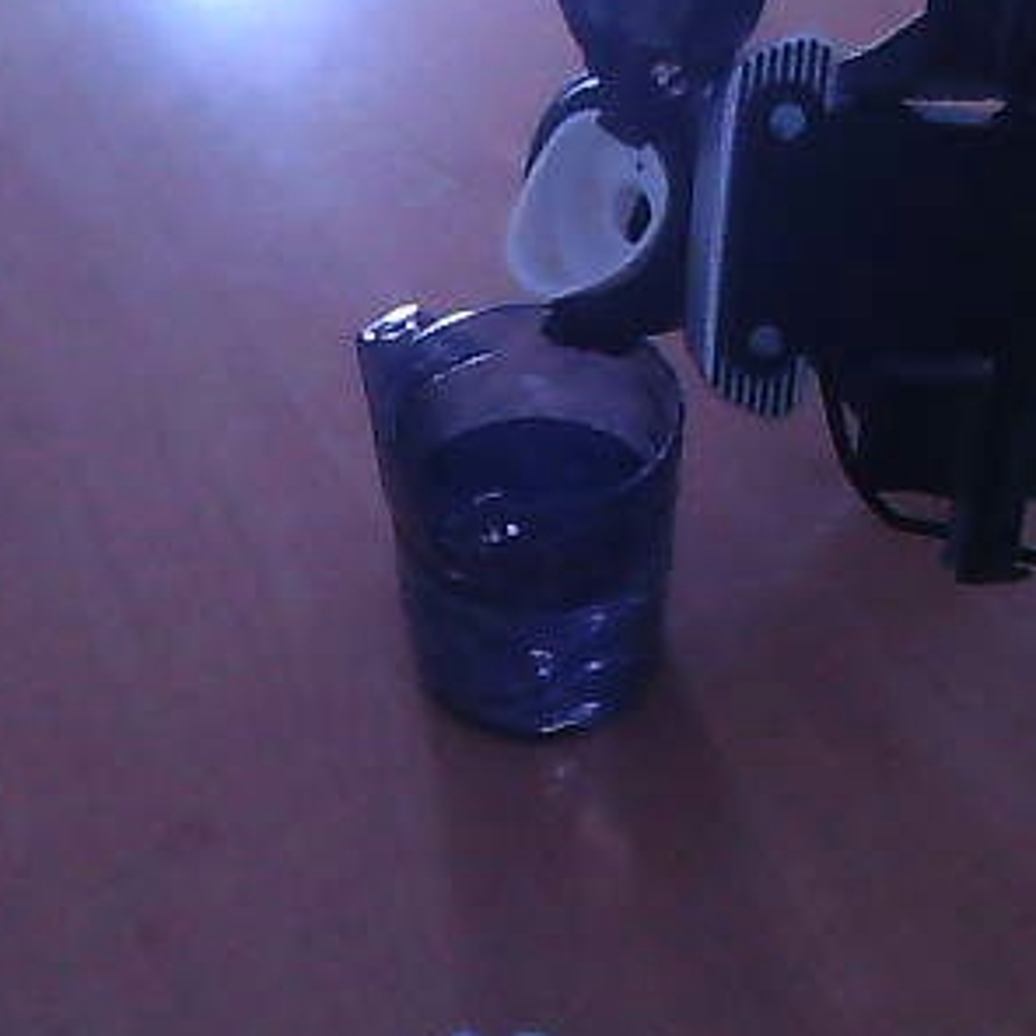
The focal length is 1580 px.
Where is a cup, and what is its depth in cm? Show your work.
Location: (530, 449)
Edge pixels: (519, 306), (519, 736)
Span in the image = 736 − 306 = 430 px
True span ≈ 11.9 cm
Depth = focal length × true span / span in the image = 1580 × 11.9 / 430 = 43.7 cm
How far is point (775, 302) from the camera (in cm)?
33.4
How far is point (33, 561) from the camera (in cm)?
49.1
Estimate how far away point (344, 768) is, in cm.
44.1
